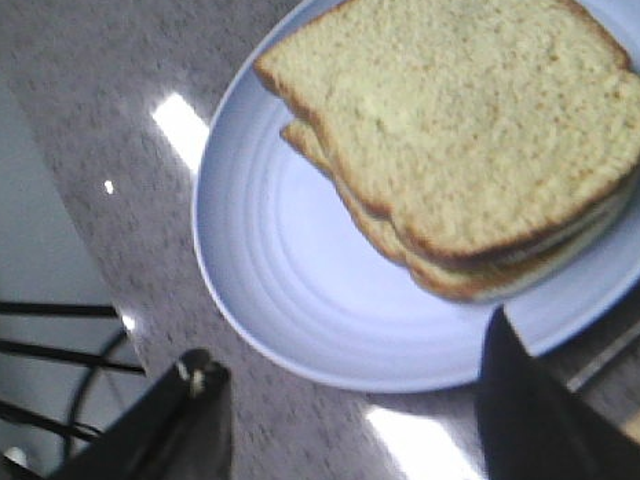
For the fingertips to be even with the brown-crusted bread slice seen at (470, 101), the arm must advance 0.150 m.
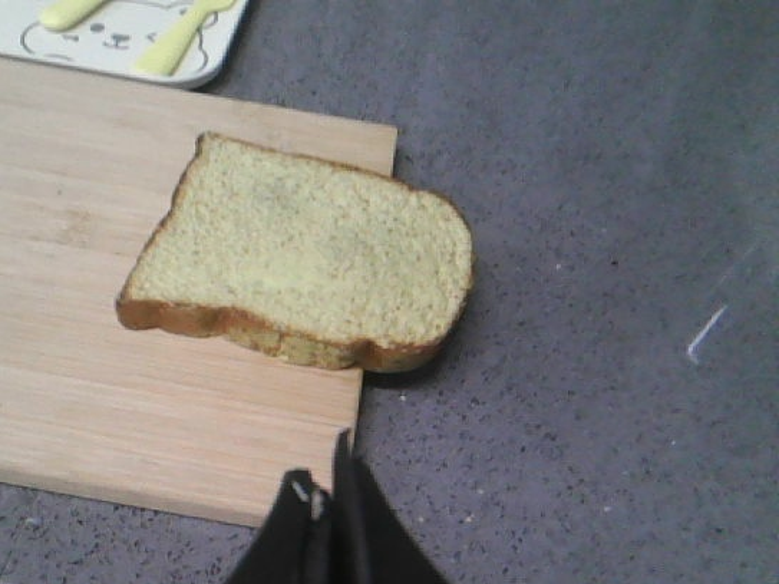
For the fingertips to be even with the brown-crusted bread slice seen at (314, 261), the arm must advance 0.200 m.
